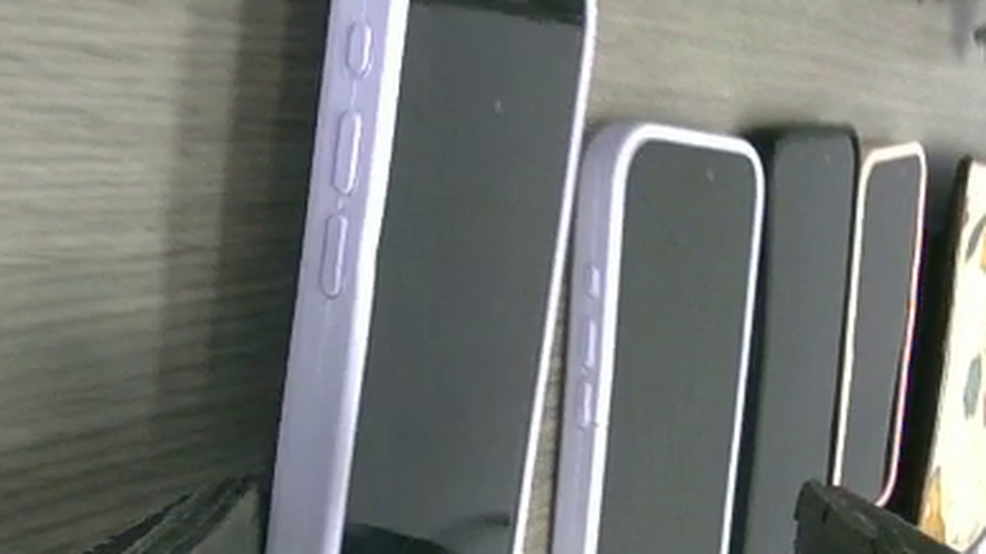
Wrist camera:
gripper approach offset of the phone near (463,1)	2.6 in
the phone near (463,1) lateral offset from the fingertips	Left by 0.4 in
